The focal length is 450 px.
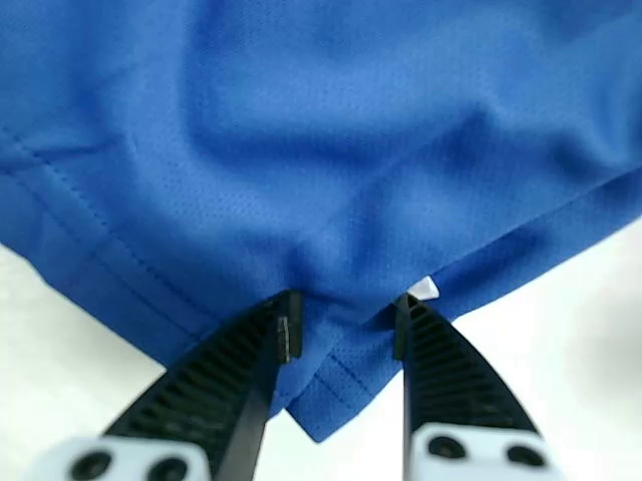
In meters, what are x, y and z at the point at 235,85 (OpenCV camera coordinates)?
(-0.021, -0.039, 0.114)

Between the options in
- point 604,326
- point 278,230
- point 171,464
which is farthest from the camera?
point 604,326

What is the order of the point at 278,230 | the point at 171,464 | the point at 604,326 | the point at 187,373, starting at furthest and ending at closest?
1. the point at 604,326
2. the point at 278,230
3. the point at 187,373
4. the point at 171,464

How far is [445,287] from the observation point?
0.454 ft

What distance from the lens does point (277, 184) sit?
0.390ft

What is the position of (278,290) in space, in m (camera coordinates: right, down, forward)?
(-0.012, 0.014, 0.126)

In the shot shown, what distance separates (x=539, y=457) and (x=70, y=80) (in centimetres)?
12.6

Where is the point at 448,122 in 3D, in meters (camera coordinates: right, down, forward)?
(0.033, -0.030, 0.116)

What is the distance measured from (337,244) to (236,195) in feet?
0.098

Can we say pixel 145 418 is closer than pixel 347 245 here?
Yes

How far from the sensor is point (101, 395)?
0.497 ft

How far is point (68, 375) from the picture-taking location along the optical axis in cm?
14.8

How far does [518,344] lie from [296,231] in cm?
10.4

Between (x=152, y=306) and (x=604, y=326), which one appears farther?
(x=604, y=326)

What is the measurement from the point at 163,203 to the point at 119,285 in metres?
0.028

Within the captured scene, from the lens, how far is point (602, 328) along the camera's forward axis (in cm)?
16.8

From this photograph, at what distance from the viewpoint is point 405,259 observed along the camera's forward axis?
12.1 cm

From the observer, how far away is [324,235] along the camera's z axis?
4.82 inches

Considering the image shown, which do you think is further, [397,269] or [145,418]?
[397,269]

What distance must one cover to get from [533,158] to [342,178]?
5.1 cm

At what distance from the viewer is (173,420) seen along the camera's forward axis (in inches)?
3.19

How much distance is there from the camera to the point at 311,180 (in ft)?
0.392
